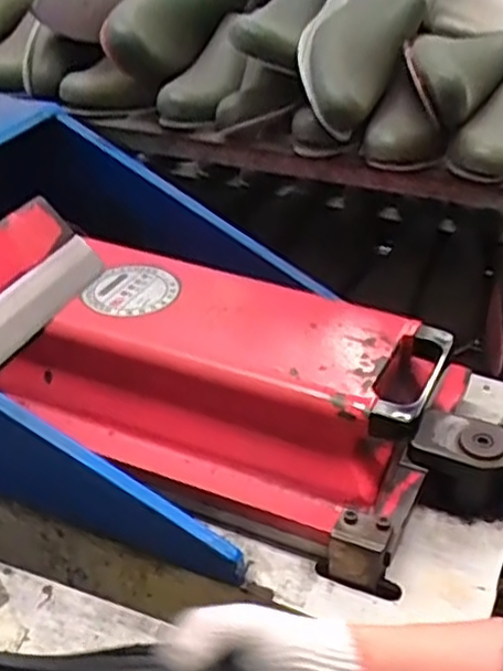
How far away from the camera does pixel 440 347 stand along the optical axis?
0.714 meters

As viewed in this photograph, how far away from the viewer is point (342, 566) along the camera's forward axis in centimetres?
62.3

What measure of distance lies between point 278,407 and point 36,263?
1.271 feet

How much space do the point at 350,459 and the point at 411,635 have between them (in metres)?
0.241

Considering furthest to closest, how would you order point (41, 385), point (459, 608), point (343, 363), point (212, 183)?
point (212, 183), point (41, 385), point (343, 363), point (459, 608)

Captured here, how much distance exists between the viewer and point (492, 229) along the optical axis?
114.3 centimetres

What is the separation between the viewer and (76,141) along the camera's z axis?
38.08 inches

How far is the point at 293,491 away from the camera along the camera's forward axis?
0.665 m

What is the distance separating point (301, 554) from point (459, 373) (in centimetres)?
28.1

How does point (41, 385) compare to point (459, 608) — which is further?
point (41, 385)

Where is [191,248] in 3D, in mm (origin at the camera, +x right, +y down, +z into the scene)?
(-73, -103, 959)

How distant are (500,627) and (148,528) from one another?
33.1cm

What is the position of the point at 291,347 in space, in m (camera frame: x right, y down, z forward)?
(0.038, 0.012, 0.693)

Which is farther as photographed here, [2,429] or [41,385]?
[41,385]

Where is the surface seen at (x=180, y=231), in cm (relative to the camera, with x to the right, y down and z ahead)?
(-8.5, -12.3, 95.2)

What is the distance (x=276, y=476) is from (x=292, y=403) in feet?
0.242

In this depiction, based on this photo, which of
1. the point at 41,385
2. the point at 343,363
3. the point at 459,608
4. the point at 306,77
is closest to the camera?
the point at 459,608

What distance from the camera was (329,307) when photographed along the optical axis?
758 millimetres

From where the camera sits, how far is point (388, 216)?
48.25 inches

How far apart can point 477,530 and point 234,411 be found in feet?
0.852

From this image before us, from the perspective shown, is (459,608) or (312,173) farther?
(312,173)

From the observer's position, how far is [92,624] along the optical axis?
0.610m

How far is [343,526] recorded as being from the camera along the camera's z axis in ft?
2.022
